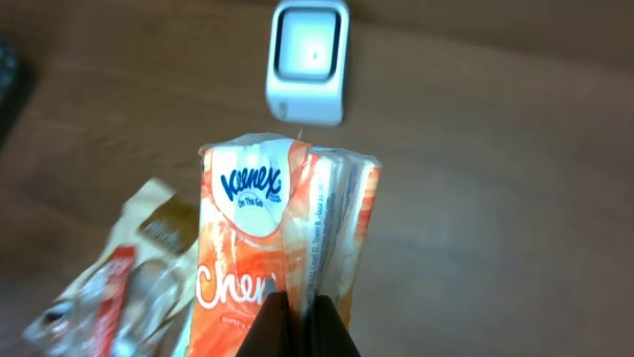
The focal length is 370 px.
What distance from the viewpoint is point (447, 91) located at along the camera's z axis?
1.482 ft

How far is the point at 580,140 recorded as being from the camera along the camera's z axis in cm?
41.1

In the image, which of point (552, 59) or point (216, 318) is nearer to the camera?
point (216, 318)

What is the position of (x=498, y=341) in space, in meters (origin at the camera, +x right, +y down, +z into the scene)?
(0.177, 0.159, 0.368)

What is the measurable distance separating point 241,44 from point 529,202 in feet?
1.361

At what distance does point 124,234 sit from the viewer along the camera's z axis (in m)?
0.443

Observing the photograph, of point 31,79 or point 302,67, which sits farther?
point 31,79

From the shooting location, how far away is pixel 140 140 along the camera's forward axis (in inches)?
19.79

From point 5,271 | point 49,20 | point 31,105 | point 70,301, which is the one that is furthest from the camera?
point 49,20

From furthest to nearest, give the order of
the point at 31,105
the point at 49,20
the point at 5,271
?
the point at 49,20, the point at 31,105, the point at 5,271

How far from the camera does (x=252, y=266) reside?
0.099 metres

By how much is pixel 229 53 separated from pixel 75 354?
41.6 centimetres

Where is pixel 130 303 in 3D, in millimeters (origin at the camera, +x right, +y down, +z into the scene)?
(-210, 141, 409)

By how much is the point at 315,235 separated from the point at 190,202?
40.8cm

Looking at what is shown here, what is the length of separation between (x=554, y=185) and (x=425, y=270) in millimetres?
164

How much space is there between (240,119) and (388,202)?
0.218 m

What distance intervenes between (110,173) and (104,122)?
0.271 ft

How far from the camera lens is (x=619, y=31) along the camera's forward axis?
1.426 feet

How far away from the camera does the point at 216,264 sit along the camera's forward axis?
0.348ft

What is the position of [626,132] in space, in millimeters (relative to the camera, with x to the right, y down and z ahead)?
(331, -49, 406)

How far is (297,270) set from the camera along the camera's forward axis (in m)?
0.089

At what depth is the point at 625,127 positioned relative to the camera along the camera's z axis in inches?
16.05

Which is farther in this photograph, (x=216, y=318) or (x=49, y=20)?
(x=49, y=20)
